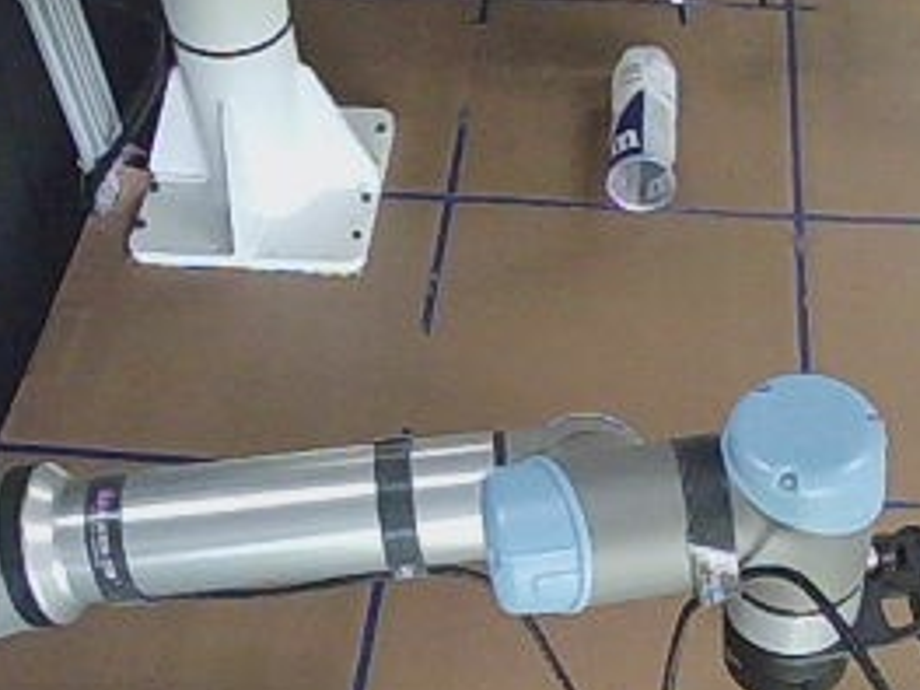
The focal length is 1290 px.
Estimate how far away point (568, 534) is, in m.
0.602
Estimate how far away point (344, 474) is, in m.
0.729
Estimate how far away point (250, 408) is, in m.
1.297
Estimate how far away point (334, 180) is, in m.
1.449
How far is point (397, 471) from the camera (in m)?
0.728
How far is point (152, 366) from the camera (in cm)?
133.2
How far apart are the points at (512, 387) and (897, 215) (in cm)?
50.1
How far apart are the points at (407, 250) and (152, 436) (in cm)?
35.3
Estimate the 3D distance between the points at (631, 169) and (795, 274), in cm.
23.3
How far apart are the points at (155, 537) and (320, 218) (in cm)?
79.3
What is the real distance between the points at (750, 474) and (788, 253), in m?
0.905
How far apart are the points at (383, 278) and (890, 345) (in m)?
0.547
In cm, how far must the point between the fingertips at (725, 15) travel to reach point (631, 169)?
19.3
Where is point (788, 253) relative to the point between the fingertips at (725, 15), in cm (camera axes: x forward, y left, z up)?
3.2, -7.4, -25.2
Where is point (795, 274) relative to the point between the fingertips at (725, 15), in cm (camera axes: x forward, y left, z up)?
0.6, -7.7, -28.0
